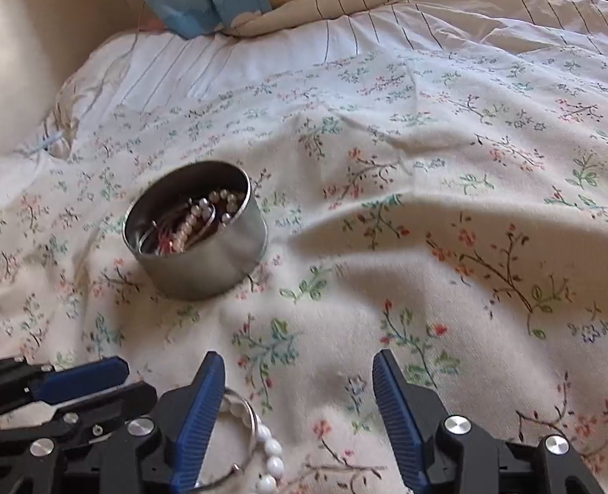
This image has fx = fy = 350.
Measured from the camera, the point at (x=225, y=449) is 14.3 centimetres away.
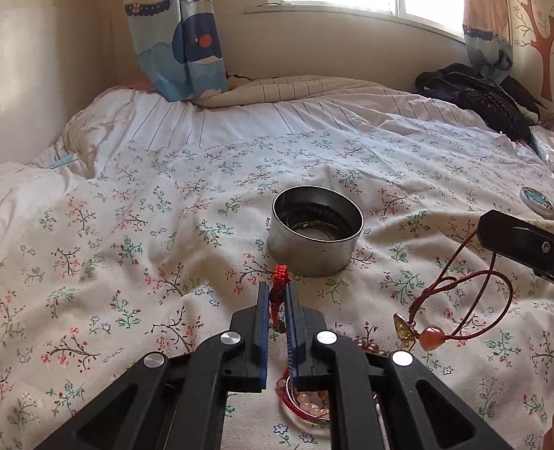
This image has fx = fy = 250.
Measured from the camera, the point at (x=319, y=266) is 24.1 centimetres away.
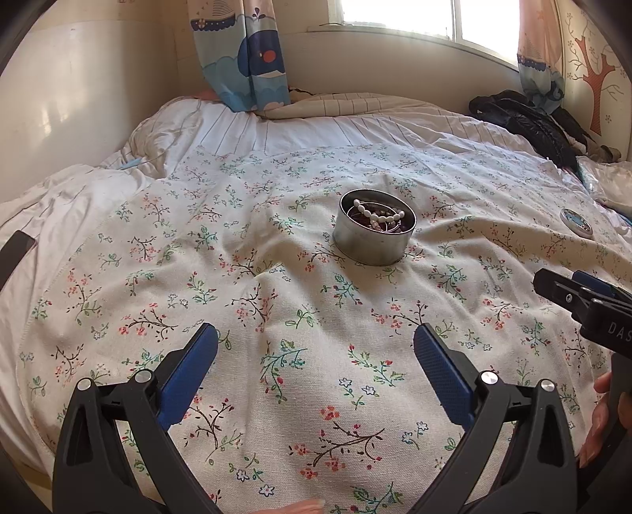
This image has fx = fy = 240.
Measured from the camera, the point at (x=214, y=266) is 29.7 centimetres away.
